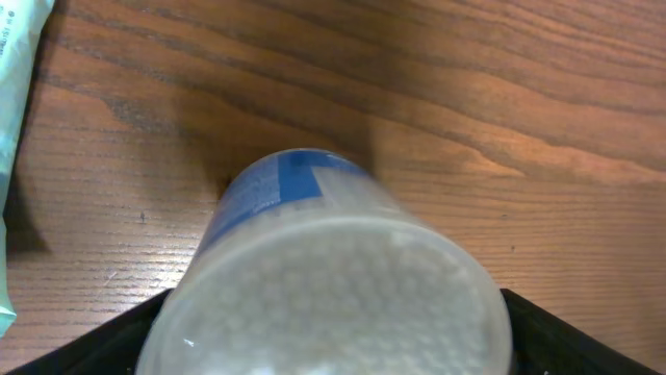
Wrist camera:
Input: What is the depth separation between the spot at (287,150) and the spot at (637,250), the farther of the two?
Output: 0.080m
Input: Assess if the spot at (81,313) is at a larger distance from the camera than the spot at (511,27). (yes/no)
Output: no
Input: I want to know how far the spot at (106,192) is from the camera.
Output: 0.136m
